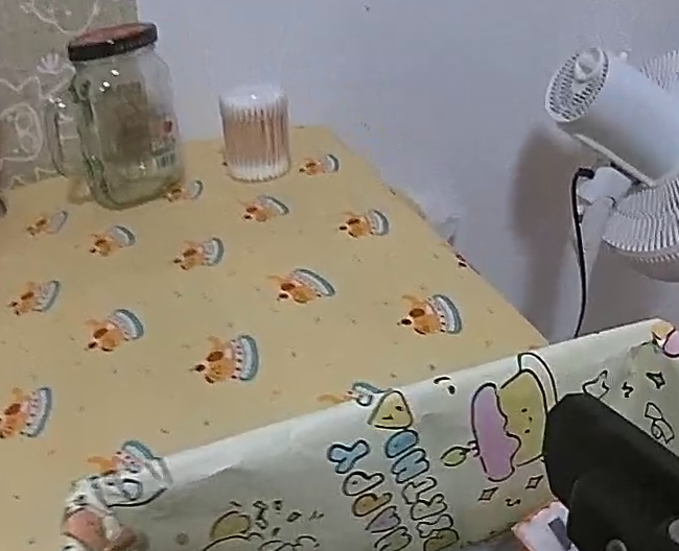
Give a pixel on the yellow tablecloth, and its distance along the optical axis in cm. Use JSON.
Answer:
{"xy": [15, 365], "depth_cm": 34.0}

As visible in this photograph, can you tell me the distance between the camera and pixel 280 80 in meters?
0.622

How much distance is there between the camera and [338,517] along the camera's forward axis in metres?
0.173

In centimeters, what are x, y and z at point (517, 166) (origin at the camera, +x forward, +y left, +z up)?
(78.6, -22.1, 14.2)

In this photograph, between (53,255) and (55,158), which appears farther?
(55,158)

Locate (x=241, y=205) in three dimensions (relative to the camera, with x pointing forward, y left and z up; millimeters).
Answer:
(490, 75, 55)

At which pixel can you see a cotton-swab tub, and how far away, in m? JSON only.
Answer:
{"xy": [257, 133], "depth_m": 0.511}

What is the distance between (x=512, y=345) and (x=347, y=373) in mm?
91

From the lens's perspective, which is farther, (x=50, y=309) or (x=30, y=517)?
(x=50, y=309)

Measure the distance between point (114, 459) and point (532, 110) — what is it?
647mm

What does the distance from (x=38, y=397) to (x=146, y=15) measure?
1.232ft

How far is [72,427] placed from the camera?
29.7cm

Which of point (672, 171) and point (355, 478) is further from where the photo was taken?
point (672, 171)

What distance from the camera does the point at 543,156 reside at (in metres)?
0.791

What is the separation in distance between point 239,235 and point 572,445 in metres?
0.369

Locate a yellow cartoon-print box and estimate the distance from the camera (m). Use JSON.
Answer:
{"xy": [432, 480], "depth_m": 0.183}

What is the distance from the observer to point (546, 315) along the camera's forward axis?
3.131 feet

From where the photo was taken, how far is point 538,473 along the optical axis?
198mm

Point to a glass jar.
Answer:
(124, 120)

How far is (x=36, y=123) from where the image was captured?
54.6 cm

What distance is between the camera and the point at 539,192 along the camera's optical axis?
32.29 inches
